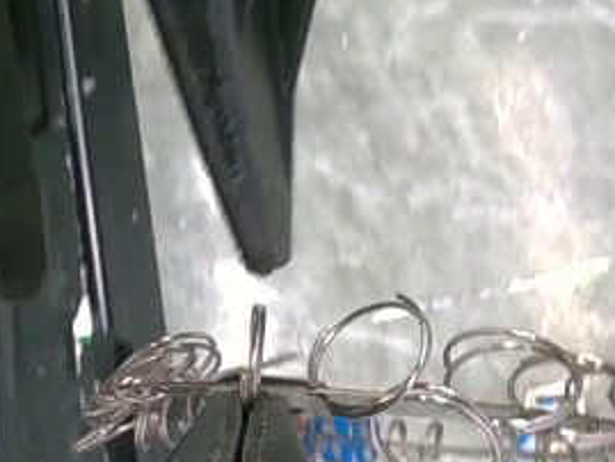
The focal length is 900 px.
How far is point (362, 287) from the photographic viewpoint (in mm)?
435

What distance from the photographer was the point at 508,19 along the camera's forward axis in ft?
1.52

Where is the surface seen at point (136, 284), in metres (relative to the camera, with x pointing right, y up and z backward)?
(-0.089, -0.028, -0.461)

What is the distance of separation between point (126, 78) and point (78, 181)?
0.06 metres

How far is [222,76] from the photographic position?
11.7 cm

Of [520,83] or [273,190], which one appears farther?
[520,83]

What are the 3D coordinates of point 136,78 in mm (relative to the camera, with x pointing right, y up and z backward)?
(-95, 83, -501)

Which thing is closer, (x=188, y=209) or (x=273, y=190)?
(x=273, y=190)

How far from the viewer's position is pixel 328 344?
1.382 feet

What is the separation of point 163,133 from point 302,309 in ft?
0.42

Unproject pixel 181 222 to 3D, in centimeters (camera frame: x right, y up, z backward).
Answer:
(-6.5, 0.4, -46.6)

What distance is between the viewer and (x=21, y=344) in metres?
0.46

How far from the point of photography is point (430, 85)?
461 mm

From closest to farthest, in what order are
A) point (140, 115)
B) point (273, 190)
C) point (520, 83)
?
point (273, 190) → point (520, 83) → point (140, 115)

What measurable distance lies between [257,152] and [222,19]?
0.78 inches

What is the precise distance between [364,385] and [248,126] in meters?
0.31

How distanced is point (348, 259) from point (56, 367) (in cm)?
15.9

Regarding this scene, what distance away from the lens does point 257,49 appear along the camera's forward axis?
0.13 metres

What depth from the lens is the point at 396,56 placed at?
1.544ft

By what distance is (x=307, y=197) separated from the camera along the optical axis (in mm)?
457

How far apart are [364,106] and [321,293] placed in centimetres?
10.0

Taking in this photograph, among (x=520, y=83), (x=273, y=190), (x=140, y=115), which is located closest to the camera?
(x=273, y=190)
